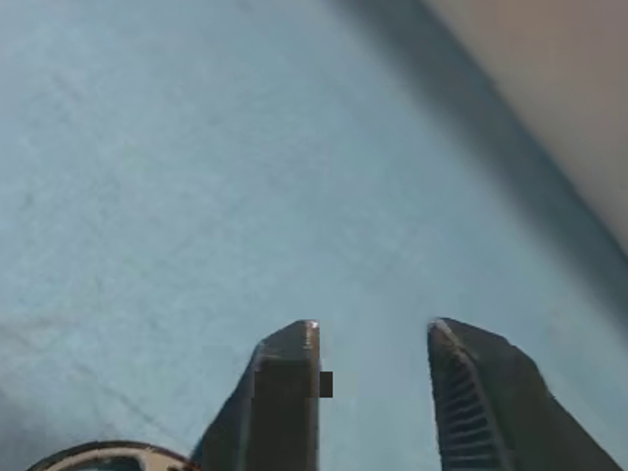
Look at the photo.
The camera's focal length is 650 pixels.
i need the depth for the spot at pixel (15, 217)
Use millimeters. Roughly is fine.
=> 203
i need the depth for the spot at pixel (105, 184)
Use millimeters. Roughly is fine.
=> 229
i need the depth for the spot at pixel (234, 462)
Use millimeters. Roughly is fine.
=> 67
